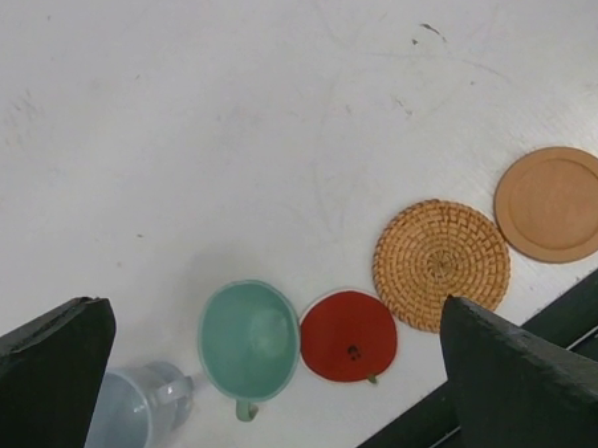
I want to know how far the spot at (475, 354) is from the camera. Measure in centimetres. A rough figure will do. 12
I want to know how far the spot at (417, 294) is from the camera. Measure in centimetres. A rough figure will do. 47
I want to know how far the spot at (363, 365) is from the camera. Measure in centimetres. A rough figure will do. 49
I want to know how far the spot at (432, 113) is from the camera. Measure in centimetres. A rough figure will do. 49
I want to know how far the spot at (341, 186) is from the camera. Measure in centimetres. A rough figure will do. 50
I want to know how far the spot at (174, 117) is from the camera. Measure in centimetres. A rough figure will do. 55
